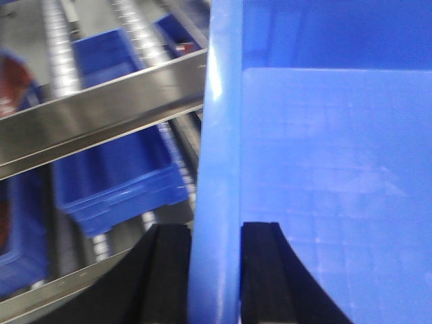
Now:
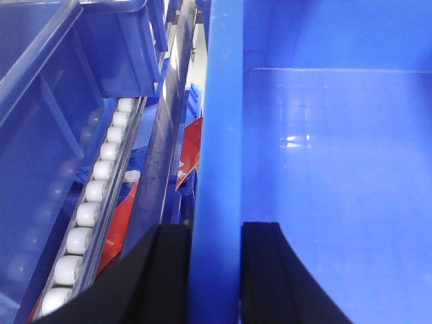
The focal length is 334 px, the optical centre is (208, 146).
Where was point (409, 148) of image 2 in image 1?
[405, 132]
